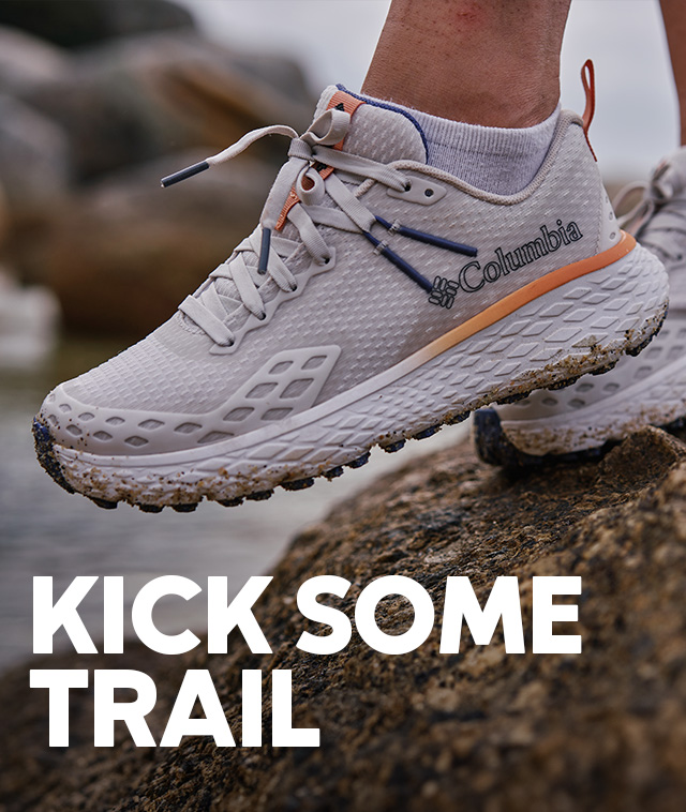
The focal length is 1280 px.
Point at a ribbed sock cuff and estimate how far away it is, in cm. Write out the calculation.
Position in the image: (487, 151)
Edge pixels: (394, 104), (545, 158)
Span in pixels = sqrt((545 - 394)^2 + (158 - 104)^2) = 160 px
True span ≈ 7.0 cm
Depth = focal length * true span / span in pixels = 1280 * 7.0 / 160 = 56.0 cm
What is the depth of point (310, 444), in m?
0.548
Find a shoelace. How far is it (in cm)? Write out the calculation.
Position in the image: (303, 215)
Edge pixels: (181, 310), (376, 162)
Span in pixels = sqrt((376 - 181)^2 + (310 - 162)^2) = 245 px
True span ≈ 10.7 cm
Depth = focal length * true span / span in pixels = 1280 * 10.7 / 245 = 55.9 cm
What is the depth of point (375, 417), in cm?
55.4
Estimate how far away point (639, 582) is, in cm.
40.5
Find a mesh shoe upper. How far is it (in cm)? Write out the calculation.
Position in the image: (346, 288)
Edge pixels: (55, 434), (591, 160)
Span in pixels = sqrt((591 - 55)^2 + (434 - 160)^2) = 602 px
True span ≈ 26.3 cm
Depth = focal length * true span / span in pixels = 1280 * 26.3 / 602 = 55.9 cm
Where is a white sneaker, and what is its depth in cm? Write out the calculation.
Position in the image: (356, 318)
Edge pixels: (39, 455), (609, 207)
Span in pixels = sqrt((609 - 39)^2 + (455 - 207)^2) = 622 px
True span ≈ 27.2 cm
Depth = focal length * true span / span in pixels = 1280 * 27.2 / 622 = 56.0 cm
